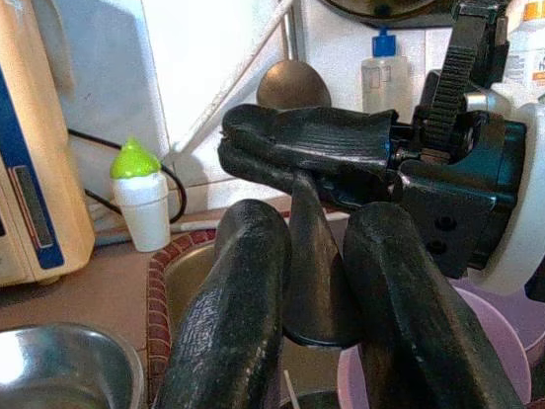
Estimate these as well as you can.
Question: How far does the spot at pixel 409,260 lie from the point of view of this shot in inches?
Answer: 2.8 inches

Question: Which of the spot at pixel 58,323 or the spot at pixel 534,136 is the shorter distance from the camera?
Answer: the spot at pixel 534,136

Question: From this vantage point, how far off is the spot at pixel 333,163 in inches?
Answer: 5.6 inches

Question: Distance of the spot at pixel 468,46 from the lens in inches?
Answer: 5.0 inches

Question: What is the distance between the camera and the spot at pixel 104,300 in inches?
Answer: 13.2 inches

